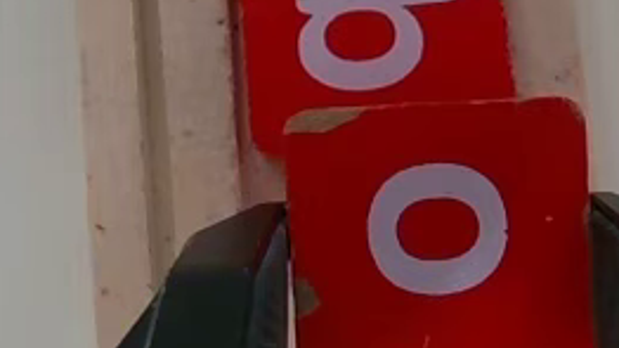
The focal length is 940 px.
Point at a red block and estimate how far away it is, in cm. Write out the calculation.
Location: (438, 214)
Opposite edges: (294, 261), (587, 245)
Size in pixels = sqrt((587 - 294)^2 + (261 - 245)^2) = 293 px
Real size ≈ 3.0 cm
Depth = focal length * real size / size in pixels = 940 * 3.0 / 293 = 9.6 cm
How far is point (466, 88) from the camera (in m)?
0.11
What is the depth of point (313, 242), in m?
0.09
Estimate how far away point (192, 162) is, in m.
0.11
